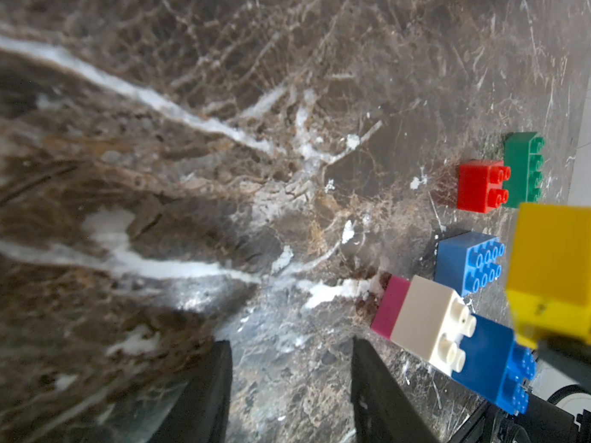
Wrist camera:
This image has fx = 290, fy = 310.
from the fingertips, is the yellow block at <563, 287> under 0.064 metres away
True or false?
False

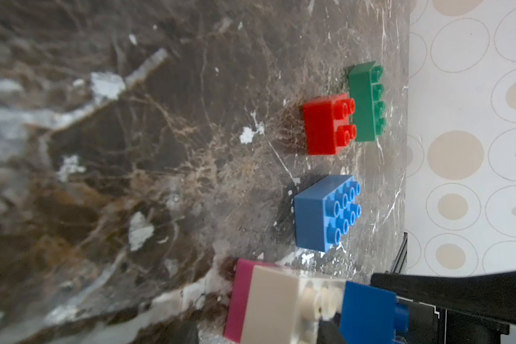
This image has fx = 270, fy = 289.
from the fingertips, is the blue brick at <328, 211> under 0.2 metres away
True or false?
True

